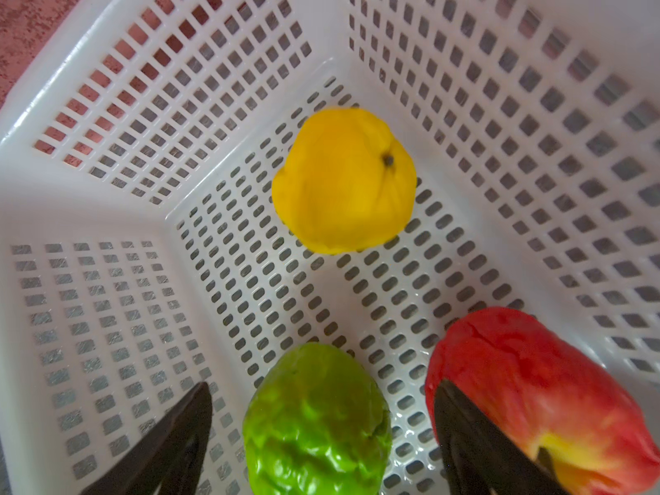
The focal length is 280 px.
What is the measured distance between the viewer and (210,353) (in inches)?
7.74

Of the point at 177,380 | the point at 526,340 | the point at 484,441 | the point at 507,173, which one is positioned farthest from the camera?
the point at 177,380

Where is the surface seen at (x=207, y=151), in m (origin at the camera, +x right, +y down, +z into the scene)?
(-0.093, -0.068, 0.205)

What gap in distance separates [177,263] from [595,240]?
0.25m

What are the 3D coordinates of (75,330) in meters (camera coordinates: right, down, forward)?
(-0.138, 0.042, 0.146)

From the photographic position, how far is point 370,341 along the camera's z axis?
0.18 meters

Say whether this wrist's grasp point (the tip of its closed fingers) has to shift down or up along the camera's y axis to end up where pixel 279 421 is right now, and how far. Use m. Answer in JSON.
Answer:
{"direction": "down", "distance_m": 0.021}

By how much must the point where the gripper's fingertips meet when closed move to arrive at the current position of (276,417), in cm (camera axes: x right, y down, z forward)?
(-1.8, 2.0, 2.4)

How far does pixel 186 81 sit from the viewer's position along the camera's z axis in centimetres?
16.6

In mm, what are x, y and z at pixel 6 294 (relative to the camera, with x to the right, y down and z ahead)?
(-163, 22, 133)

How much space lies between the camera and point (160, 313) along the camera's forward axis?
0.19 meters

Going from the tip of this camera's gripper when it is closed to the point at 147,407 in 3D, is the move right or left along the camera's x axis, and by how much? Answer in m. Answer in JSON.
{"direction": "left", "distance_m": 0.096}

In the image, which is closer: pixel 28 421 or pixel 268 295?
pixel 28 421

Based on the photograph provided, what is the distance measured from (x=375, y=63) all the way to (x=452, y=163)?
0.245 ft

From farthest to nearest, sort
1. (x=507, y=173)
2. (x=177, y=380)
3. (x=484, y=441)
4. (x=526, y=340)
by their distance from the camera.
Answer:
(x=177, y=380), (x=507, y=173), (x=526, y=340), (x=484, y=441)

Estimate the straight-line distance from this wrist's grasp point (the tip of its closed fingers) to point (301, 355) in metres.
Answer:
0.05

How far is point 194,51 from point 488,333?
20.7 cm

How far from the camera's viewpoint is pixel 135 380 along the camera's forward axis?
15.4 cm

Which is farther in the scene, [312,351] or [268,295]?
[268,295]

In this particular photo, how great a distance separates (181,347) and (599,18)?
0.24 m

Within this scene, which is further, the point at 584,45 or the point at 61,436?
the point at 61,436

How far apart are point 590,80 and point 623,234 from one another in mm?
55

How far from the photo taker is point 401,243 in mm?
176

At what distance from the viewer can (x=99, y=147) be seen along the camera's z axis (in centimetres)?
16.8

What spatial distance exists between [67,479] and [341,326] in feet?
0.47

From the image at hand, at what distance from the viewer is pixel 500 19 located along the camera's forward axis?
3.81 inches

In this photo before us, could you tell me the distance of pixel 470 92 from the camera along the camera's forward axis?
12.6cm
